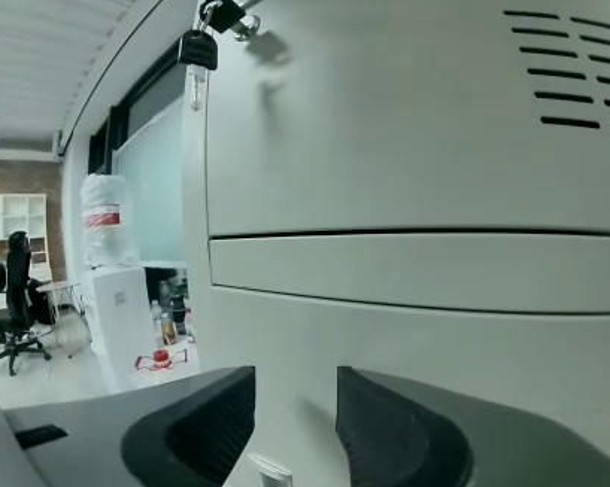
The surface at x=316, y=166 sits 10.3 cm from the camera.
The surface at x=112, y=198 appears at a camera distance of 88.5 cm.
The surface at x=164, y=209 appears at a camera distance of 149.3 cm.
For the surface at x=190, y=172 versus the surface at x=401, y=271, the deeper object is the surface at x=190, y=172.
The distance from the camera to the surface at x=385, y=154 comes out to 8.9 cm.
